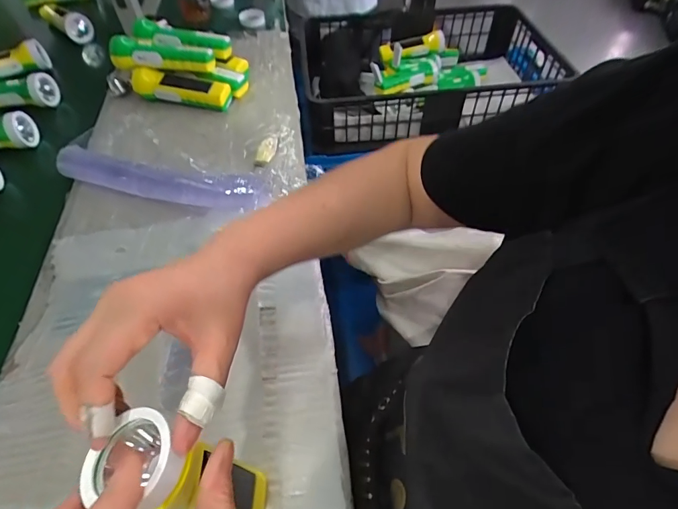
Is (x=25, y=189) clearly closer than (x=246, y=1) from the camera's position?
Yes

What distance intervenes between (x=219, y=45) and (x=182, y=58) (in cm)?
6.7

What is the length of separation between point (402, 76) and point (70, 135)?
73.4cm

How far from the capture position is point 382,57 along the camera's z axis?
1032mm

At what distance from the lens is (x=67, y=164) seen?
1.840ft

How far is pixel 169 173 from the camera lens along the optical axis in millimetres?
546

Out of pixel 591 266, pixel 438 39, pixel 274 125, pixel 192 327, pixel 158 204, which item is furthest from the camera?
pixel 438 39

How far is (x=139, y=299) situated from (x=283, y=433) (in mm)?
216

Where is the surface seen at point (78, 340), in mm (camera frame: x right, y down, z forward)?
(-140, 46, 215)

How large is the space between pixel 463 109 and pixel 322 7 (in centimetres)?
69.9

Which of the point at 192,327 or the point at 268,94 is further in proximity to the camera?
the point at 268,94

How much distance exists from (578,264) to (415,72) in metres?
0.915

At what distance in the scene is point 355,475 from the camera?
43.0 centimetres

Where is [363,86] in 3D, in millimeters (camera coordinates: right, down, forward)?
(67, -457, 1091)

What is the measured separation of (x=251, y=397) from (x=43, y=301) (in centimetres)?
28.4

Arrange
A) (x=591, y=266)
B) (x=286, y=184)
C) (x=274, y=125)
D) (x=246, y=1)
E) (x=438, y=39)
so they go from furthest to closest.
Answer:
(x=438, y=39)
(x=246, y=1)
(x=274, y=125)
(x=286, y=184)
(x=591, y=266)

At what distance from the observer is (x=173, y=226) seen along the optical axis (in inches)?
20.75

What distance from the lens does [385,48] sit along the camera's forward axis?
0.999 metres

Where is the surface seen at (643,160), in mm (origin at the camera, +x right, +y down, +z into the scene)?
(150, -46, 197)

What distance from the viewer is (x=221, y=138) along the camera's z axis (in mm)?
623

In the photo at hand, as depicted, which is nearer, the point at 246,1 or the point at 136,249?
the point at 136,249

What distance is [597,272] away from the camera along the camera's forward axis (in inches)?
8.01

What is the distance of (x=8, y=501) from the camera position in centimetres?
34.2
